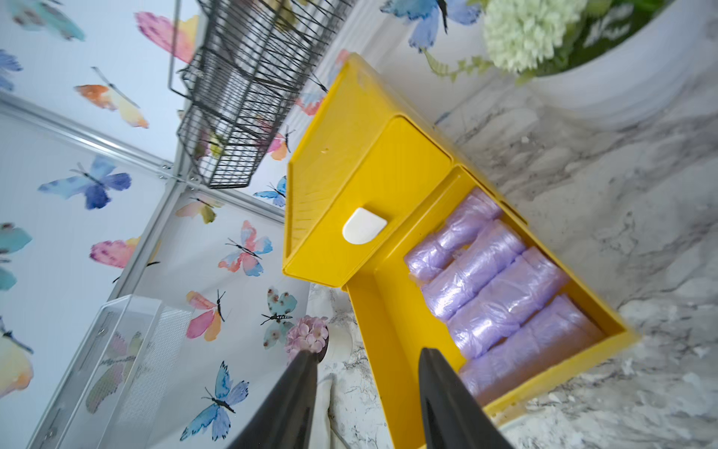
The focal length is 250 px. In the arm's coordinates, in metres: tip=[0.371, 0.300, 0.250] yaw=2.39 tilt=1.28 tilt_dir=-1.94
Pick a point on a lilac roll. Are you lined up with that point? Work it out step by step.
Lilac roll: pixel (527, 284)
Going straight down, the gripper lands at: (510, 388)
Error right in the image ≈ 0.022 m
Error up in the image ≈ 0.063 m
Image right, in the arm's axes = (cos(yaw), sin(yaw)) = (cos(2.39), sin(2.39)) = (-0.731, 0.683)
Image up, in the arm's axes = (-sin(yaw), cos(yaw)) = (-0.683, -0.731)
Move = error right × image right + error up × image up = 0.022 × (-0.731, 0.683) + 0.063 × (-0.683, -0.731) = (-0.059, -0.031) m
New position = tip + move = (0.371, 0.300) + (-0.059, -0.031) = (0.312, 0.269) m
Distance to move = √((-0.059)² + (-0.031)²) = 0.067 m
Lined up (within 0.02 m)? 0.067 ≥ 0.02, so no
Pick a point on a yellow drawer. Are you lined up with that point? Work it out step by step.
Yellow drawer: pixel (395, 172)
Going straight down, the gripper lands at: (510, 388)
Error right in the image ≈ -0.013 m
Error up in the image ≈ 0.138 m
Image right, in the arm's axes = (cos(yaw), sin(yaw)) = (cos(2.39), sin(2.39)) = (-0.731, 0.683)
Image up, in the arm's axes = (-sin(yaw), cos(yaw)) = (-0.683, -0.731)
Move = error right × image right + error up × image up = -0.013 × (-0.731, 0.683) + 0.138 × (-0.683, -0.731) = (-0.085, -0.110) m
New position = tip + move = (0.371, 0.300) + (-0.085, -0.110) = (0.286, 0.190) m
Distance to move = √((-0.085)² + (-0.110)²) = 0.139 m
Lined up (within 0.02 m)? 0.139 ≥ 0.02, so no
